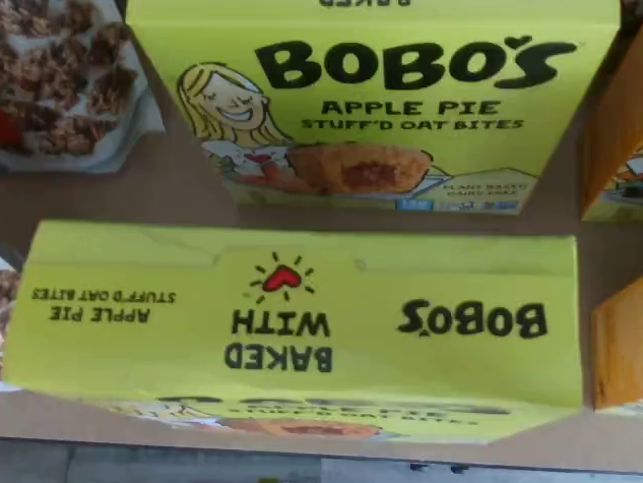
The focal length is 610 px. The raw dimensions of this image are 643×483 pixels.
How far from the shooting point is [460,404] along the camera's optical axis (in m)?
0.160

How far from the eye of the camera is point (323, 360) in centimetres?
15.8

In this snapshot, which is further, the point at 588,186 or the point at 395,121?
the point at 588,186

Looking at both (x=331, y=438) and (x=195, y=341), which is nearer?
(x=195, y=341)

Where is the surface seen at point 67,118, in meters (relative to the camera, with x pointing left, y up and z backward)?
(0.125, 0.060, -0.307)

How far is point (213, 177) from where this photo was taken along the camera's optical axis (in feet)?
1.141

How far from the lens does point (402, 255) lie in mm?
165

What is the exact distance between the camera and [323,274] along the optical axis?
0.541 feet

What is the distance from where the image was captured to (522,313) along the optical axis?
0.512ft

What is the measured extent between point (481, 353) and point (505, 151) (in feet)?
0.416

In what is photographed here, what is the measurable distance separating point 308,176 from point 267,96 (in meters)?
0.069

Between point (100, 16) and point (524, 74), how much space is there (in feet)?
0.604

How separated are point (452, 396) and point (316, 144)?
13.8 cm

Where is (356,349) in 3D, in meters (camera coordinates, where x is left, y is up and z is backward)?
(-0.009, -0.028, -0.158)

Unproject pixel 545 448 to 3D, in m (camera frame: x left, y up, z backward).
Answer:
(-0.106, -0.098, -0.288)

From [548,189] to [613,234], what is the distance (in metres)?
0.039

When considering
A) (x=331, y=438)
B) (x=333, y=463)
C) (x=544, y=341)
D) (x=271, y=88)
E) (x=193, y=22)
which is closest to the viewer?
(x=544, y=341)

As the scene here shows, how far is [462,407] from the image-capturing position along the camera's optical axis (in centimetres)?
16.4

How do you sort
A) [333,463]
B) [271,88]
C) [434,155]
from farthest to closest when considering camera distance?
[333,463] > [434,155] > [271,88]

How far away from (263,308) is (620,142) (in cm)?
18.8

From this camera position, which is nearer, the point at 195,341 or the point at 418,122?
the point at 195,341

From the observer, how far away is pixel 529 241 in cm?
16.6

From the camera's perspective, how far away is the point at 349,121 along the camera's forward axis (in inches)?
9.49
